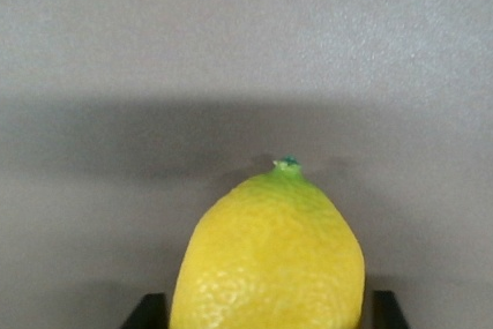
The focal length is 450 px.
How far would the fingers have to move in a straight line to touch the lemon @ (264, 327)? (Unit: inches) Reply in plain English. 2.1 inches from the fingertips.
